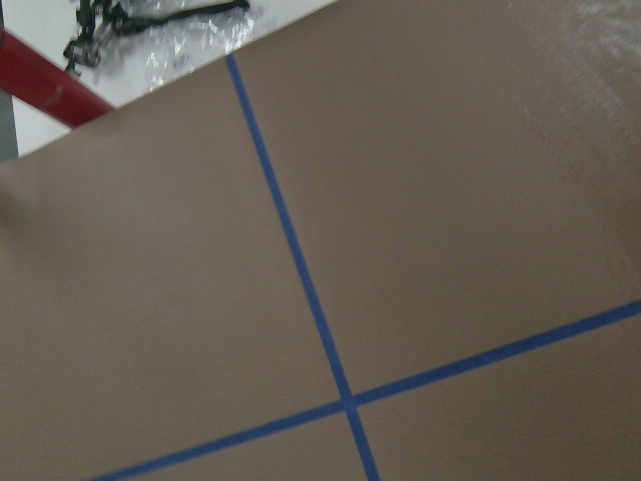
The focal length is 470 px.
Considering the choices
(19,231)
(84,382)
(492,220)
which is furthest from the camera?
(19,231)

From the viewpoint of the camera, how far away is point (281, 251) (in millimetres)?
459

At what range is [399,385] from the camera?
39.6 centimetres

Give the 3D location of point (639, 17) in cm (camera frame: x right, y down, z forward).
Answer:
(28.9, -20.5, 41.9)

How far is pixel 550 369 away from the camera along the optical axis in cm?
36.7

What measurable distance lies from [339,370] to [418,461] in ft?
0.317

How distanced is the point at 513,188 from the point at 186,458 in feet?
1.263

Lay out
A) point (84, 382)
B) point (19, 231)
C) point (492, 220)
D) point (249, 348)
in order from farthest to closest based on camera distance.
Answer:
point (19, 231) → point (84, 382) → point (249, 348) → point (492, 220)

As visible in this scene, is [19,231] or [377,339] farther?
[19,231]

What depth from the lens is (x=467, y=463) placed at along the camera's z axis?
0.368 metres

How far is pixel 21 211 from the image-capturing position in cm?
57.0

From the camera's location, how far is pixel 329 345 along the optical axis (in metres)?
0.421

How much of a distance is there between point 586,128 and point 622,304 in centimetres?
15.4

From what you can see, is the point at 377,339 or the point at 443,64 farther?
the point at 443,64

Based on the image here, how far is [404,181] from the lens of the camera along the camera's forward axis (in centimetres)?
44.2

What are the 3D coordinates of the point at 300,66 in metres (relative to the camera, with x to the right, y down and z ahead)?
(-0.022, -0.194, 0.512)

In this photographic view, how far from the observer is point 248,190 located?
48.8cm

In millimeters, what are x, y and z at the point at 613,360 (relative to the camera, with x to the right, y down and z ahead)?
(224, 90, 356)

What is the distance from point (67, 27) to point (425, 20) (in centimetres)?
51.7

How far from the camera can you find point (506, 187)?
0.413 meters

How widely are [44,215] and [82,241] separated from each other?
0.071 m

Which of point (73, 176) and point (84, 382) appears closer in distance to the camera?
point (84, 382)

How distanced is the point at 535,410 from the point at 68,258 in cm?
49.8
